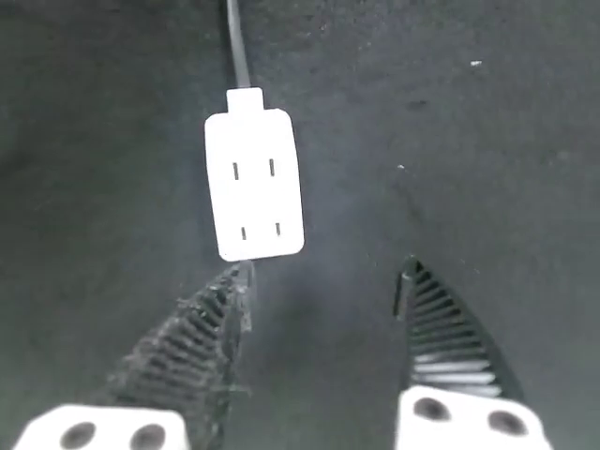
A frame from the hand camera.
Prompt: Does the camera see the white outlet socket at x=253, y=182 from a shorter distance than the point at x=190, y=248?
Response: Yes

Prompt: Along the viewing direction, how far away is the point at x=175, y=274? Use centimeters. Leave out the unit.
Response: 16.5

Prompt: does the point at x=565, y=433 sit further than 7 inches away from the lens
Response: Yes

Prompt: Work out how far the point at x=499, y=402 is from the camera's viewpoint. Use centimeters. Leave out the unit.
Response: 7.8

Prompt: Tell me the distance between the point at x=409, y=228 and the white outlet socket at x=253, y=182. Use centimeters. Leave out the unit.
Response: 7.3

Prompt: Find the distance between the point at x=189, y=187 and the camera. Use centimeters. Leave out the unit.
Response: 15.6

